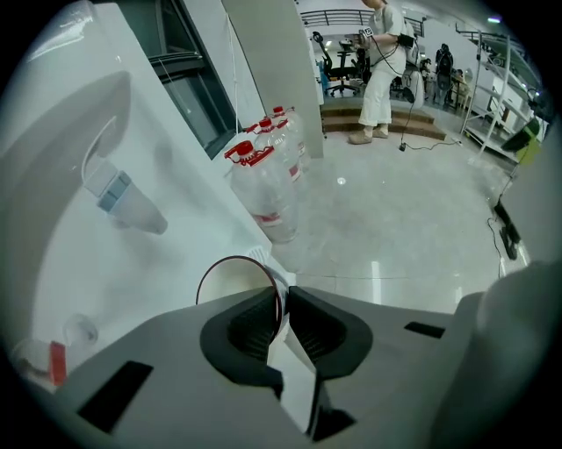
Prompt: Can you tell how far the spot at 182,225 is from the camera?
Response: Approximately 5.5 inches.

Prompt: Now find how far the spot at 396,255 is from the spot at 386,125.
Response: Approximately 60.8 inches.

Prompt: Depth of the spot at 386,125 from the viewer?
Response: It's 42.5 inches away.

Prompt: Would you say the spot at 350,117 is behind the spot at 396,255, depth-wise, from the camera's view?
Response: yes

